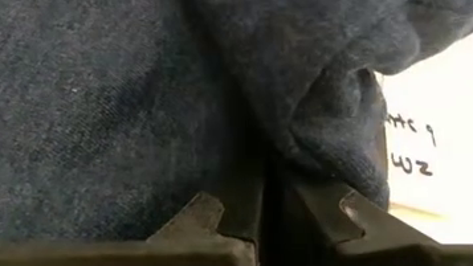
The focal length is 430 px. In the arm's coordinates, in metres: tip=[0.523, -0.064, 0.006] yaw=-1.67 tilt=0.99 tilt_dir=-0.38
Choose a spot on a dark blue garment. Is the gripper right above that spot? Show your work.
Dark blue garment: at (315, 152)
Going straight down, the gripper lands at: (263, 158)
Gap right in the image ≈ -0.003 m
Gap up in the image ≈ -0.011 m
Image right, in the arm's axes = (cos(yaw), sin(yaw)) = (cos(-1.67), sin(-1.67)) = (-0.099, -0.995)
Image up, in the arm's axes = (-sin(yaw), cos(yaw)) = (0.995, -0.099)
Move = gap right × image right + gap up × image up = -0.003 × (-0.099, -0.995) + (-0.011) × (0.995, -0.099) = (-0.011, 0.004) m
Target = tip + move = (0.523, -0.064) + (-0.011, 0.004) = (0.512, -0.060) m
Length of the move = √((-0.011)² + 0.004²) = 0.012 m
Lined up (within 0.02 m)? 0.012 < 0.02, so yes
